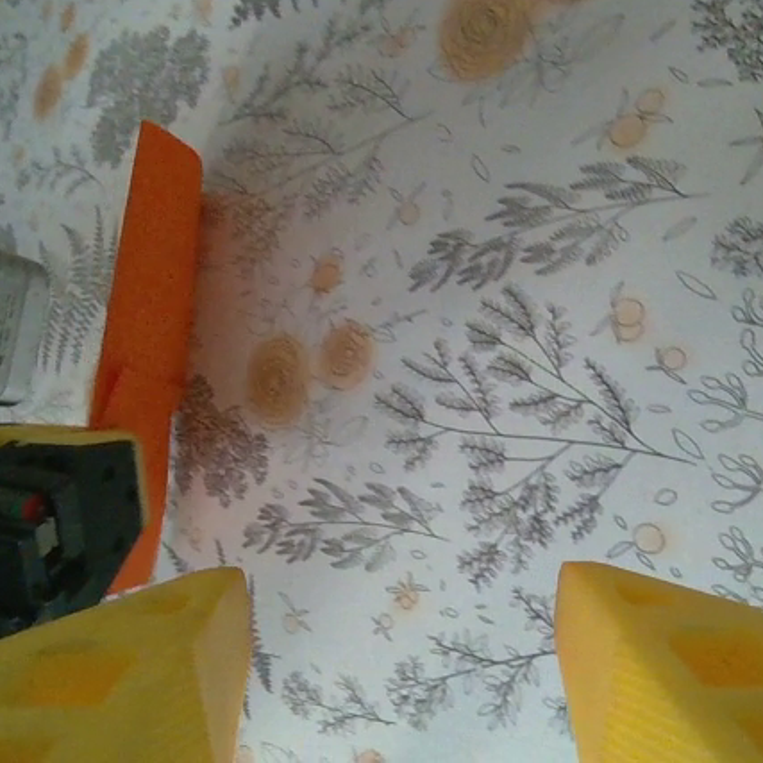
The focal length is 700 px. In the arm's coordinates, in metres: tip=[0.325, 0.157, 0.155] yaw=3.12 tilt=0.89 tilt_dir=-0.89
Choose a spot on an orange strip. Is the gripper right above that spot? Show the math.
Orange strip: pixel (142, 374)
Where the gripper would land: (703, 527)
Error right in the picture ≈ -0.211 m
Error up in the picture ≈ 0.061 m
Picture right, in the arm's axes = (cos(yaw), sin(yaw)) = (cos(3.12), sin(3.12)) = (-1.000, 0.022)
Picture up, in the arm's axes = (-sin(yaw), cos(yaw)) = (-0.022, -1.000)
Move = error right × picture right + error up × picture up = -0.211 × (-1.000, 0.022) + 0.061 × (-0.022, -1.000) = (0.210, -0.066) m
New position = tip + move = (0.325, 0.157) + (0.210, -0.066) = (0.535, 0.091) m
Distance to move = √(0.210² + (-0.066)²) = 0.220 m
Lined up (within 0.02 m)? 0.220 ≥ 0.02, so no
